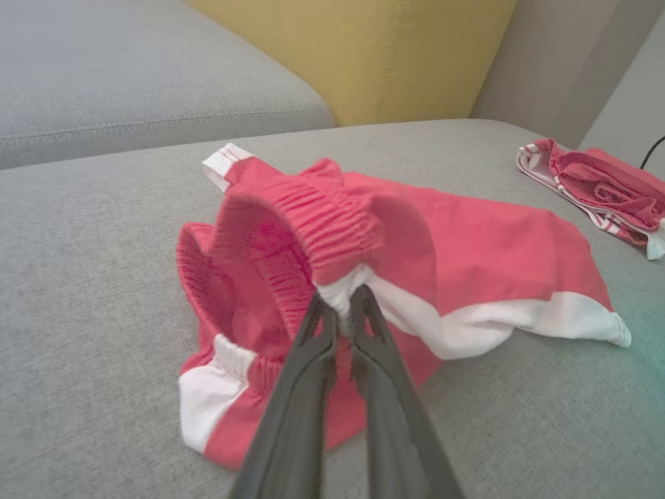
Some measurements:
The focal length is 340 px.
> Of point (86, 259) and point (537, 114), which lies nearer to the camera?
A: point (537, 114)
B: point (86, 259)
B
> is the camera less than 300 millimeters away from point (1, 141)
A: No
B: Yes
A
> Which one is closer up, point (582, 355) or point (24, 477)?
A: point (24, 477)
B: point (582, 355)
A
> Quick one: depth of point (393, 69)?
A: 817 millimeters
B: 577 millimeters
C: 1156 millimeters
B
> Estimate the distance between the camera and point (357, 87).
A: 622 millimeters
B: 428 millimeters
A
> Report the point-to-point distance between point (357, 87) and point (393, 69).
A: 45 millimeters
B: 72 millimeters
B
